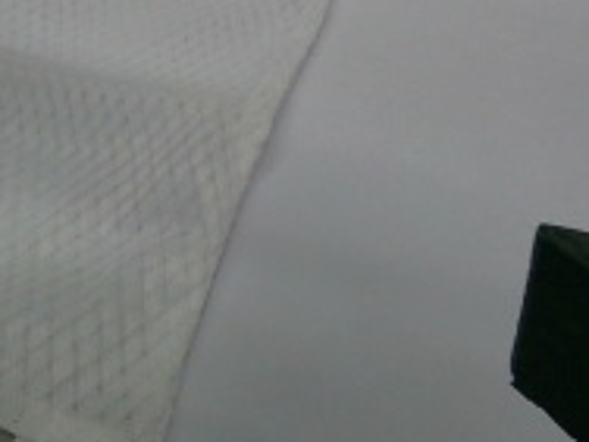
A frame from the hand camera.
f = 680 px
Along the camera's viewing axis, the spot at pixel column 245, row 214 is 208 mm out.
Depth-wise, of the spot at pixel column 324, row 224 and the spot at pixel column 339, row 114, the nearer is the spot at pixel column 324, row 224.
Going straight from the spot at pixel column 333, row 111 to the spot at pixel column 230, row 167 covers 49 mm.
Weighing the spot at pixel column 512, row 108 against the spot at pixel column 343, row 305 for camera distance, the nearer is the spot at pixel column 343, row 305.
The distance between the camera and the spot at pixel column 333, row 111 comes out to 247 mm.
